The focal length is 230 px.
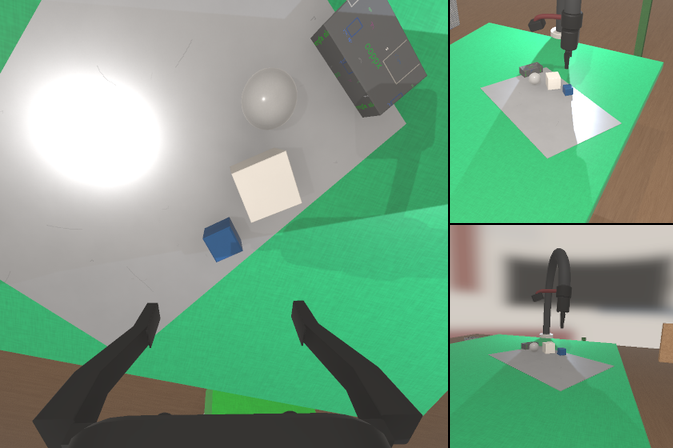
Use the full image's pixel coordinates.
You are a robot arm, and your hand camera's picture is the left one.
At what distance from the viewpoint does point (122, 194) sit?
212mm

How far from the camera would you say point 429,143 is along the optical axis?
7.80 inches

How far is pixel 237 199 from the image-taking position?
0.703 ft

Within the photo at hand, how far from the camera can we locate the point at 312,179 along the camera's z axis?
208 millimetres

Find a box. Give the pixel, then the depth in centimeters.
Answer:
[369,55], 15.3 centimeters

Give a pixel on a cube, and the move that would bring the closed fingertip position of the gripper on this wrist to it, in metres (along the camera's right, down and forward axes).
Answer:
(266, 184), offset (0.030, -0.075, 0.044)

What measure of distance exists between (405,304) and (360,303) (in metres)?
0.052

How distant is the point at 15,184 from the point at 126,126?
119 millimetres

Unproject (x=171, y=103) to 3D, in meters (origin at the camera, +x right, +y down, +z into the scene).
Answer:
(-0.043, -0.097, 0.185)

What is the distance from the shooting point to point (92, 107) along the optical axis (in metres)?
0.186

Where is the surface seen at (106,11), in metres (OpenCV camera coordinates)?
(-0.084, -0.152, 0.163)

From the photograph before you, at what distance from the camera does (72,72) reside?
17.7cm

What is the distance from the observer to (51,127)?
7.51 inches

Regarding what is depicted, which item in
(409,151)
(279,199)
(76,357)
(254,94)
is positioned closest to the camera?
(254,94)

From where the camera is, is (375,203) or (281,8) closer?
(281,8)

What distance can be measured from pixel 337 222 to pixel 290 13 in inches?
6.83

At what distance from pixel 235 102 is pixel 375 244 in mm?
194

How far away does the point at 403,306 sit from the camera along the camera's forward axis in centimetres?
26.3

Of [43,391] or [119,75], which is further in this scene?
[43,391]
